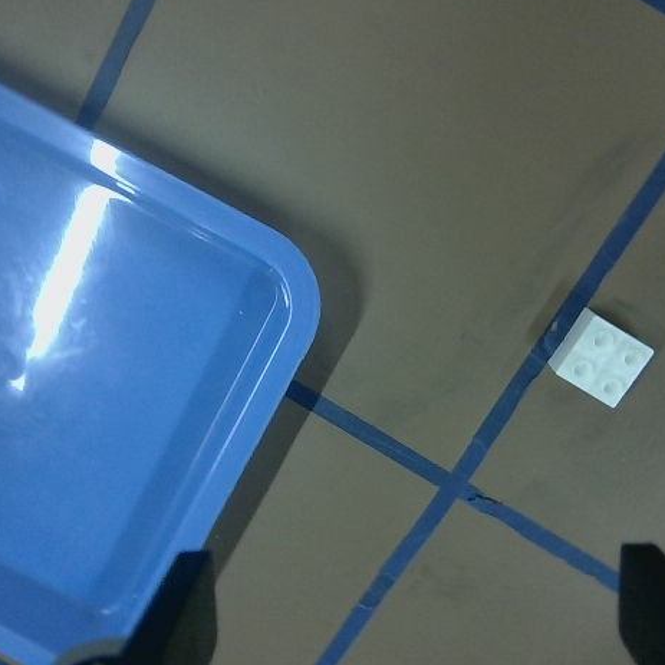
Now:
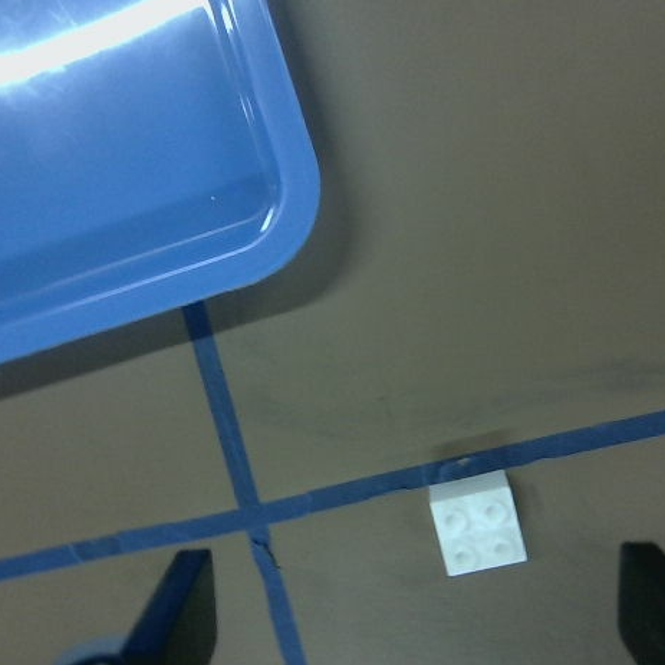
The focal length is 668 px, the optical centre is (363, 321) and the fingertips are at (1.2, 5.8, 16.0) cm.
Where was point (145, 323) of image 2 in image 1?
[274, 426]
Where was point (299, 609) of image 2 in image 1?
[541, 517]
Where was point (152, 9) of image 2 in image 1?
[81, 225]
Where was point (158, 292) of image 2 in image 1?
[262, 400]
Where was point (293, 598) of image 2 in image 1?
[529, 513]
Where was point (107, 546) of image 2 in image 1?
[381, 585]
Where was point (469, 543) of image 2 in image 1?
[606, 375]
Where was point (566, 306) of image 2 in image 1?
[526, 164]
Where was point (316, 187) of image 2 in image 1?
[292, 246]
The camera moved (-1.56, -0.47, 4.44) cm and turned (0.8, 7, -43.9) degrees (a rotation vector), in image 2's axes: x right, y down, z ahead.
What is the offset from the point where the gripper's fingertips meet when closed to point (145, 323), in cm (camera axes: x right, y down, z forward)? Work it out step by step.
Match in image 1: (274, 426)
Lens distortion: small
With the camera's turn undone = (274, 426) rotated by (-0.8, -7, 43.9) degrees = (143, 314)
Disparity in y = 314 - 323 = -9 px, too small to triangulate
Estimated depth ≈ 28.5 cm
Right of the camera = (x - centre x) × depth / focal length = (145 - 363) × 28.5 / 668 = -9.3 cm
Down from the camera = (y - centre y) × depth / focal length = (323 - 321) × 28.5 / 668 = 0.1 cm
Offset = (right, down, depth) - fingertips = (-9.3, 0.1, 28.5) - (1.2, 5.8, 16.0) = (-10.5, -5.7, 12.5) cm
If I closed now, would that point be between the fingertips? no
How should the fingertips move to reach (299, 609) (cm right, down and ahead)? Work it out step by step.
Match in image 1: (541, 517)
Lens distortion: small
With the camera's turn undone = (541, 517) rotated by (-0.8, -7, 43.9) degrees = (278, 563)
Disparity in y = 563 - 609 = -46 px
Pixels from centre = 563 - 321 = 242 px
Depth = (focal length × move down - pixels from centre × move ahead) / disparity = (668 × (-0.47) - 242 × 4.44) / (-46) = (-313.96 - 1074.48) / (-46) = -1388.44 / (-46) = 30.2 cm
Right of the camera = (x - centre x) × depth / focal length = (299 - 363) × 30.2 / 668 = -2.9 cm
Down from the camera = (y - centre y) × depth / focal length = (609 - 321) × 30.2 / 668 = 13.0 cm
Offset = (right, down, depth) - fingertips = (-2.9, 13.0, 30.2) - (1.2, 5.8, 16.0) = (-4.1, 7.2, 14.2) cm
If I closed now, would that point be between the fingertips? no
